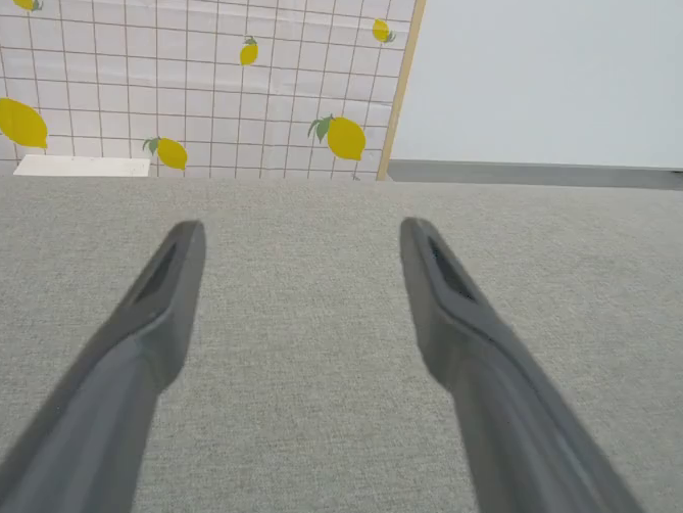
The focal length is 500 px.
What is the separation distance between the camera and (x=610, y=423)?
0.275m

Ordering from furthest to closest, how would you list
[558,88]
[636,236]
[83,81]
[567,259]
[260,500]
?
[558,88] > [83,81] > [636,236] > [567,259] > [260,500]

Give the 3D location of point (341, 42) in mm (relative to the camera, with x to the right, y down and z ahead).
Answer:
(1, -349, 794)

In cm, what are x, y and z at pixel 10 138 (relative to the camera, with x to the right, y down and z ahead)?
(-53.7, -18.9, 74.4)

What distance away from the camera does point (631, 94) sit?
1205 mm

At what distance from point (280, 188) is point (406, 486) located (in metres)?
0.255

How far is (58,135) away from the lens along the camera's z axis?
761 mm

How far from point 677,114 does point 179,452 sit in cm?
145.2

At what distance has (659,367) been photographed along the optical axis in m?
0.323

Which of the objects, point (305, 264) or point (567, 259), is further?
point (567, 259)

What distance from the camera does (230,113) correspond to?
816 mm

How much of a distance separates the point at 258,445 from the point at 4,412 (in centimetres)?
10.7

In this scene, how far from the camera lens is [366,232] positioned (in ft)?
1.191

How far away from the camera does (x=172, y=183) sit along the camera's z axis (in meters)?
0.385

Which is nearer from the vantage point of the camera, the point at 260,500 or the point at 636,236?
the point at 260,500

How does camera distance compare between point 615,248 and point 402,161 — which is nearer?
point 615,248

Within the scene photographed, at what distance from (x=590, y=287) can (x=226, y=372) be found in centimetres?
26.8

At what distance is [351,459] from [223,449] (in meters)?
0.053

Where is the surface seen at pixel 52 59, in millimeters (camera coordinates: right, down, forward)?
(-438, -298, 691)

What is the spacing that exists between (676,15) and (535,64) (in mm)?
333

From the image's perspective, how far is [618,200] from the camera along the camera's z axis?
0.522 metres

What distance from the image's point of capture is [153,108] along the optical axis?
30.59 inches

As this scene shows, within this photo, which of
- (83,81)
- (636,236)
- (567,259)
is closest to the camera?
(567,259)
